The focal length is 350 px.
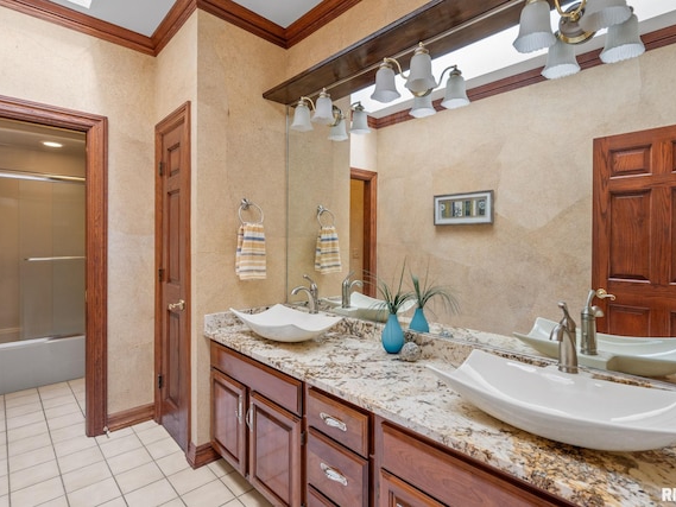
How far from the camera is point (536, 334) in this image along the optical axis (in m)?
1.34

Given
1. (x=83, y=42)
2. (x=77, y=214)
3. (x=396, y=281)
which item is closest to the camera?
(x=396, y=281)

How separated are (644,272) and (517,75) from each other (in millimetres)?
859

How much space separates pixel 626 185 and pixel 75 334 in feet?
14.0

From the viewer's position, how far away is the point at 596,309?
1198 millimetres

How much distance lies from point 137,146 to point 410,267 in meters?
2.07

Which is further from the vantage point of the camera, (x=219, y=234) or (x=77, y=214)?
(x=77, y=214)

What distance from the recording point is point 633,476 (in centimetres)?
77

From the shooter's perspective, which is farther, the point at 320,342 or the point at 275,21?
the point at 275,21

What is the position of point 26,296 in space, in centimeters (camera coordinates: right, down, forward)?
(-303, 42, 344)

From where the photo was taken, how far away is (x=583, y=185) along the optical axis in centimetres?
123

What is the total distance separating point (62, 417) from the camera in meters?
2.58

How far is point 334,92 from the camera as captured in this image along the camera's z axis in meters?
2.13

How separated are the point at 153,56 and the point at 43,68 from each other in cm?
67

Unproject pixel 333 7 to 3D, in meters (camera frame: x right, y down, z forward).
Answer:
(-0.03, -1.40, 2.01)

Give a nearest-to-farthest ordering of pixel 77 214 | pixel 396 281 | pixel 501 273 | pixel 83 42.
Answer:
pixel 501 273, pixel 396 281, pixel 83 42, pixel 77 214

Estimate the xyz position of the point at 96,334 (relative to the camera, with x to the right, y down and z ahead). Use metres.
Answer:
(-1.58, 0.53, 2.32)

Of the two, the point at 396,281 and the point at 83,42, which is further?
the point at 83,42

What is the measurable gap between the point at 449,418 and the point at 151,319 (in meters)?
2.27

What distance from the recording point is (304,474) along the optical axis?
142cm

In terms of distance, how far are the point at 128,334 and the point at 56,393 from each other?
1206 mm

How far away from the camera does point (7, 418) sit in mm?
2539

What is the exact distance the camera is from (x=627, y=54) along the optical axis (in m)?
1.13
